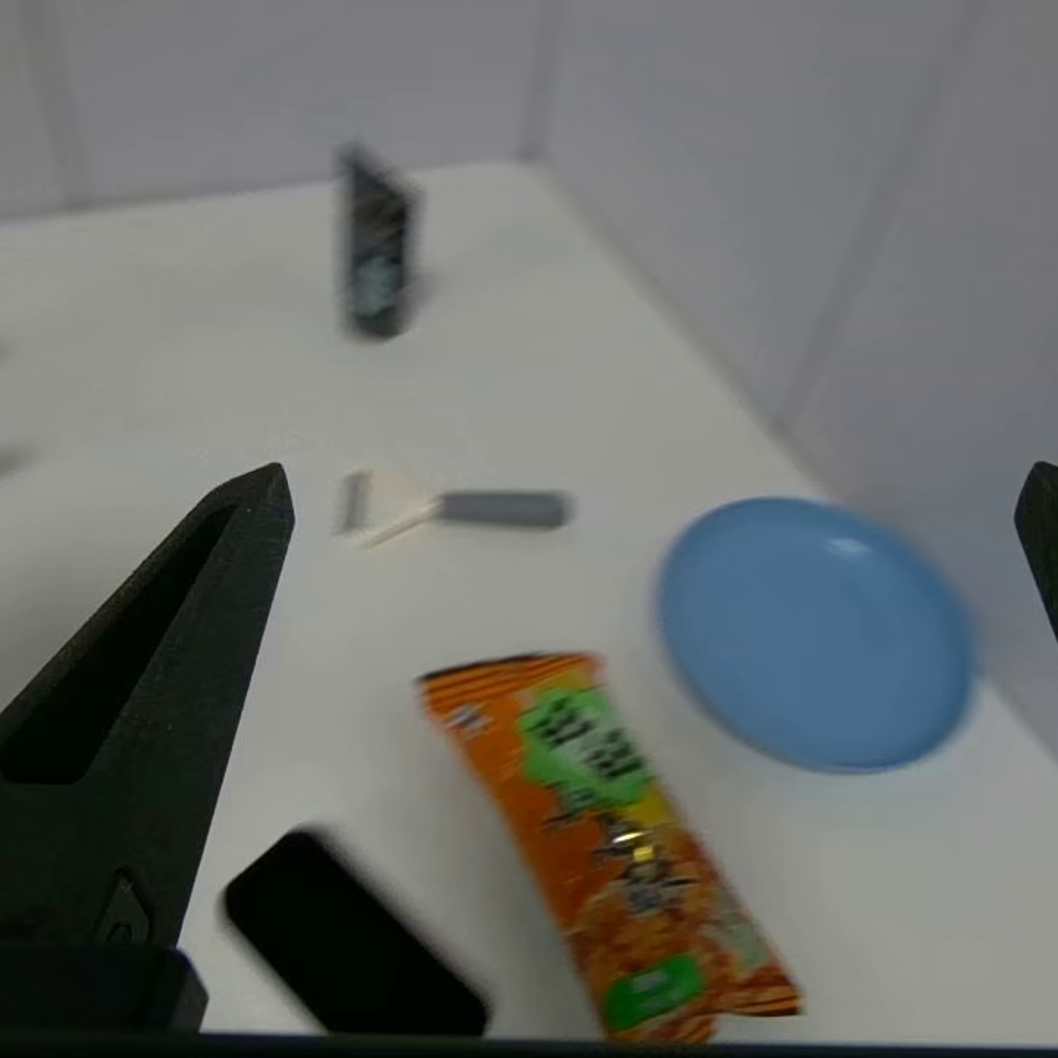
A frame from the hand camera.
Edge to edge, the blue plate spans 7.9 inches.
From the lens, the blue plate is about 24.1 inches away.
